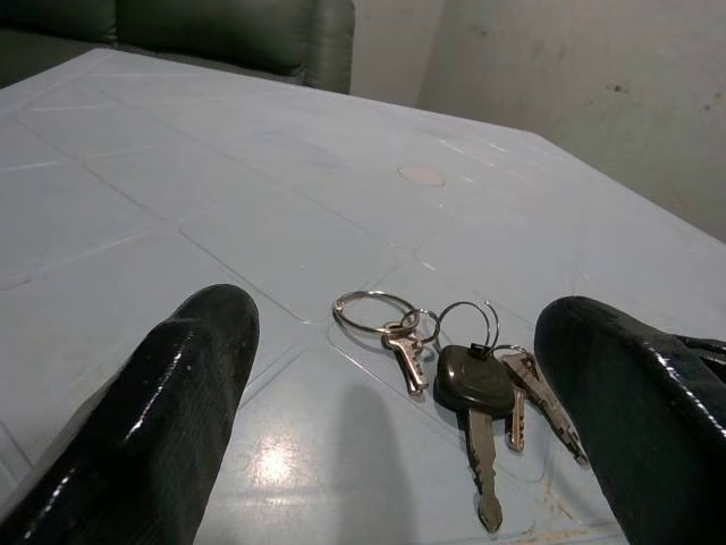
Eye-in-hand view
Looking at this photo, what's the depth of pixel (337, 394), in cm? about 18.0 centimetres
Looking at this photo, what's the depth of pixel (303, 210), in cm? about 32.3 centimetres
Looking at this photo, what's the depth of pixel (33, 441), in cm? about 13.3 centimetres
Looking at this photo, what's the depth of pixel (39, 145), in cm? about 31.3 centimetres
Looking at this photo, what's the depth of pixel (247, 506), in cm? about 13.1 centimetres
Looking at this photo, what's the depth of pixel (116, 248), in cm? about 22.9 centimetres
